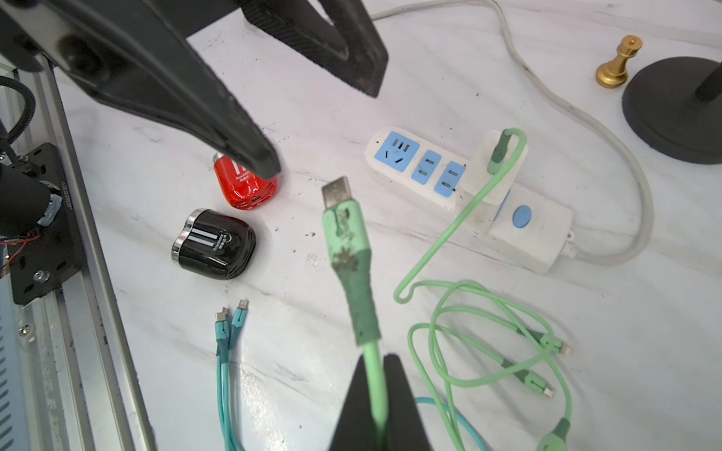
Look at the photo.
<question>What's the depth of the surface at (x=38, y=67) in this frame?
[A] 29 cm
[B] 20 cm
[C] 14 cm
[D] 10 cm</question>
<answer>[D]</answer>
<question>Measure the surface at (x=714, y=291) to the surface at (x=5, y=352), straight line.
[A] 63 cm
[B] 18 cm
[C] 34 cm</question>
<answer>[A]</answer>
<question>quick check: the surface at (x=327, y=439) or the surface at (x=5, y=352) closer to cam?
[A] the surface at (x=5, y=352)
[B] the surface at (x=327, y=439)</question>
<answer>[B]</answer>
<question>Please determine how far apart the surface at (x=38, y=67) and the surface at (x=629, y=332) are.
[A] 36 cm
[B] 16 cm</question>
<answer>[A]</answer>
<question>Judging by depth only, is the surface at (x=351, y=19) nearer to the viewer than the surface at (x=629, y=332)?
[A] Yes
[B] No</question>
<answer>[A]</answer>
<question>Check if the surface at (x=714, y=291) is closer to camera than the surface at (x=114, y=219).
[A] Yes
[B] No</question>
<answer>[A]</answer>
